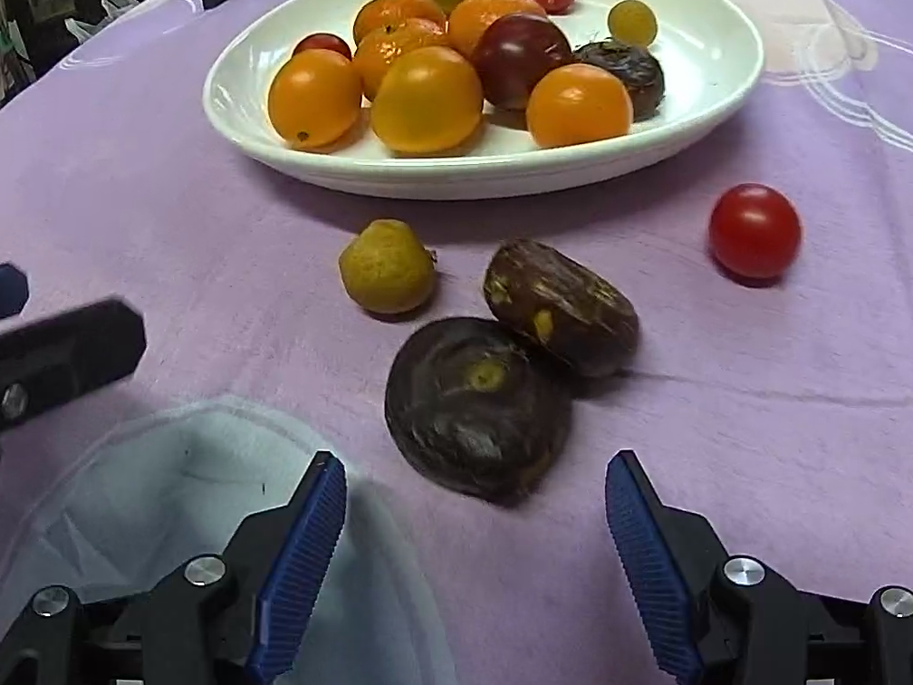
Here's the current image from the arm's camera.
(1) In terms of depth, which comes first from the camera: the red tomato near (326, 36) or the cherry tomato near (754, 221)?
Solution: The cherry tomato.
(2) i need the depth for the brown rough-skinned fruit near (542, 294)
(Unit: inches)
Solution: 4.8 in.
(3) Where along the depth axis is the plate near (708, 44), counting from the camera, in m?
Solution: 0.227 m.
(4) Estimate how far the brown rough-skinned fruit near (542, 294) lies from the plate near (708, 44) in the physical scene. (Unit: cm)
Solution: 19.0 cm.
